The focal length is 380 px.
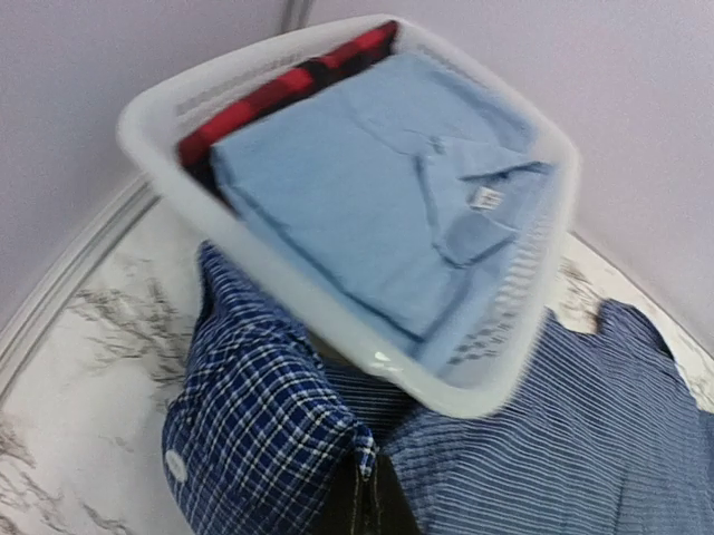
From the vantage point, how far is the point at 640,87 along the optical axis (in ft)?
0.976

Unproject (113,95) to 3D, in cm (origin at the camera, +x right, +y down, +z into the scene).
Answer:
(-19.3, -13.9, 22.3)

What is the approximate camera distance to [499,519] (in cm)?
23.0

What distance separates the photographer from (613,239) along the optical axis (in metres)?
0.456

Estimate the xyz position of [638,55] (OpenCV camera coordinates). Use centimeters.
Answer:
(28.7, -23.0, 27.4)

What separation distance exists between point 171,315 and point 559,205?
0.315m

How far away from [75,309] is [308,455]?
0.222 metres

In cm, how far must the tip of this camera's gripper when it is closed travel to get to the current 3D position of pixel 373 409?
15.6

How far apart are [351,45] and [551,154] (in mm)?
227

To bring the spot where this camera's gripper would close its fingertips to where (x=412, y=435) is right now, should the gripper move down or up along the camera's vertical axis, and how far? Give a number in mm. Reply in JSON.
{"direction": "down", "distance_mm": 53}

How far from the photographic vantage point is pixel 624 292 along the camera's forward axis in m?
0.437

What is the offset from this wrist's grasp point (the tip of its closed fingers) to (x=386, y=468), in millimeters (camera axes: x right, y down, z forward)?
(4, -7, -12)

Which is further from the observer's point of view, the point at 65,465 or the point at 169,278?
the point at 169,278

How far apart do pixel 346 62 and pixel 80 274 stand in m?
0.271

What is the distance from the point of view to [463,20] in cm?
33.3

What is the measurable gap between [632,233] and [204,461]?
0.553 meters

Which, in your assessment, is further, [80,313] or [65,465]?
[80,313]

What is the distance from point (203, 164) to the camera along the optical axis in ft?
0.742

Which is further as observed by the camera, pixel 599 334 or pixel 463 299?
pixel 599 334

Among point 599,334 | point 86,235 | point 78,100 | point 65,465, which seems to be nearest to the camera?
point 65,465

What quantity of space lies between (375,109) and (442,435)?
270mm

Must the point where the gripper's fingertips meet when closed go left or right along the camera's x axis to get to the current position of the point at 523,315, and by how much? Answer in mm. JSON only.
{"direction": "right", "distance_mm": 90}

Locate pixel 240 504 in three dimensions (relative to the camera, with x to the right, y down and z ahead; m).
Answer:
(-0.036, 0.066, 0.091)

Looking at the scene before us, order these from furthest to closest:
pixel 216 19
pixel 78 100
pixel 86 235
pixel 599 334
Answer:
pixel 599 334
pixel 216 19
pixel 86 235
pixel 78 100

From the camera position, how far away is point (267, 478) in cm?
8.7

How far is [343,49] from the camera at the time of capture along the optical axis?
11.34 inches

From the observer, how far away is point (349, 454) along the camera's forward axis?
0.089 meters
